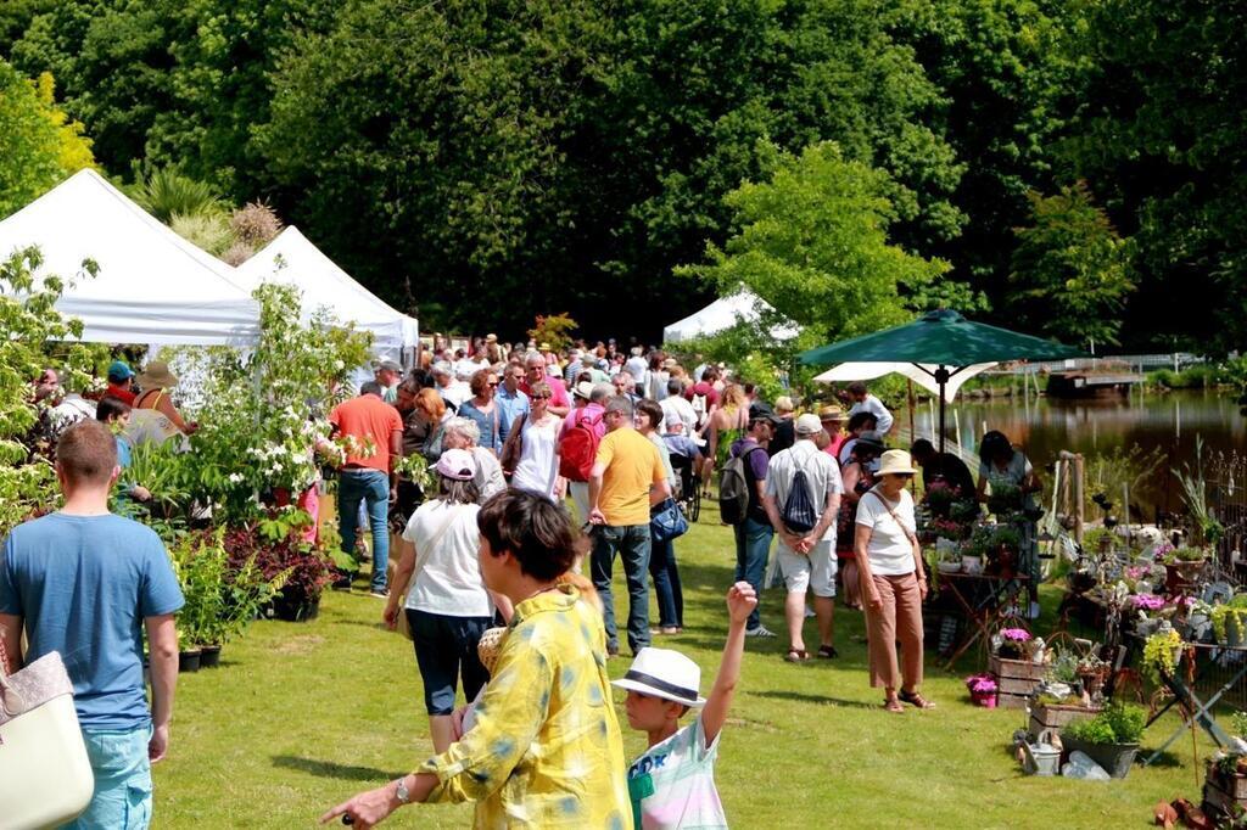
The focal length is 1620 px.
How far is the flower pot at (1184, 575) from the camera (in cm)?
1176.6
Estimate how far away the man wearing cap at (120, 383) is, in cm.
1288.3
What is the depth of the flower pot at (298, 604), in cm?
1224.2
